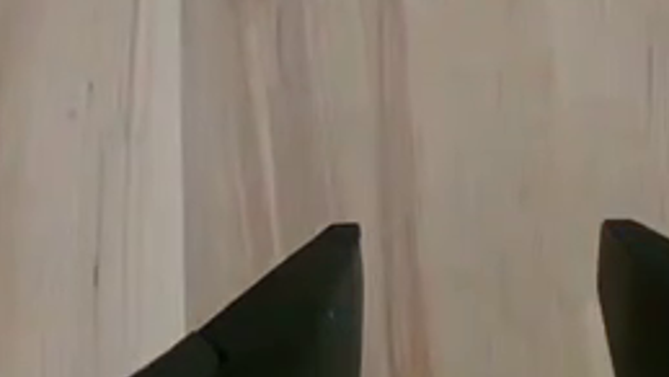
Please estimate how far the spot at (561, 47) lies from the spot at (218, 21). Report lengths in inches. Answer in JSON.
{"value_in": 3.2}
how far away is the spot at (468, 114) from the spot at (122, 68)
Report lengths in inches. Answer in JSON.
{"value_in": 3.2}
Is the spot at (613, 287) at less than 2 inches from the camera? Answer in JSON.
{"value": false}
Estimate how far from the lens the spot at (342, 34) is. Report lengths in inches. Answer in JSON.
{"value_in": 7.8}
Is the spot at (218, 21) more distant from the camera than 3 inches? Answer in JSON.
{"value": true}
the depth at the spot at (561, 47), in inches? Answer in JSON.
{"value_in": 7.5}
Can you tell if the spot at (468, 114) is more than 10 inches away from the camera? Answer in JSON.
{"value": false}
